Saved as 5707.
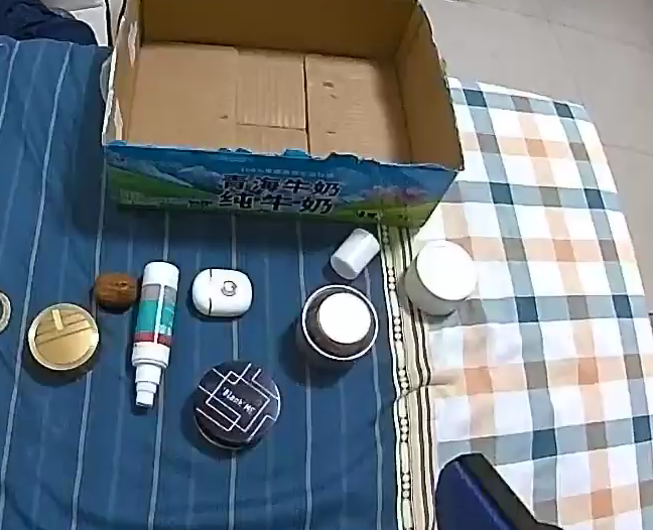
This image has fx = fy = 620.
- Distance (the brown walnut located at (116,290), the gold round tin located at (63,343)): 69 millimeters.
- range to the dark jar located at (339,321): 545 millimeters.
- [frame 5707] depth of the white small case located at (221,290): 569 millimeters.
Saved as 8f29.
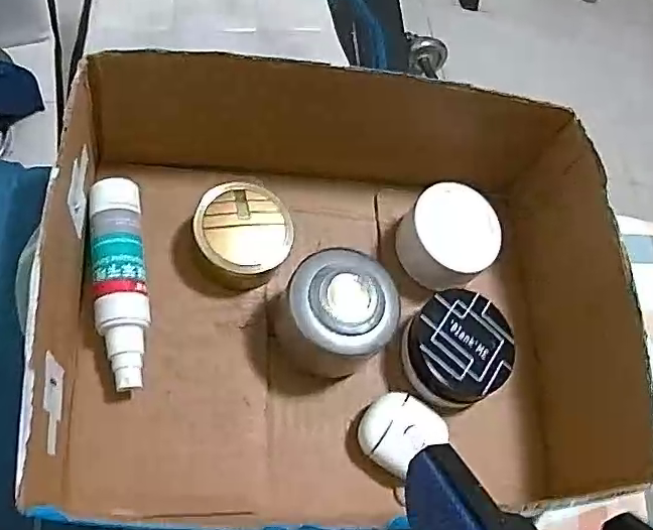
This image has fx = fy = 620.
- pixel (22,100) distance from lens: 730 millimeters.
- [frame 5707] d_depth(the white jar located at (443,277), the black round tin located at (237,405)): 97 millimeters.
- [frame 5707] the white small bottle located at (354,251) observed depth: 611 millimeters.
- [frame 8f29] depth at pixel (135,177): 407 millimeters.
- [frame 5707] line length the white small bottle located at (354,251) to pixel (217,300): 144 millimeters.
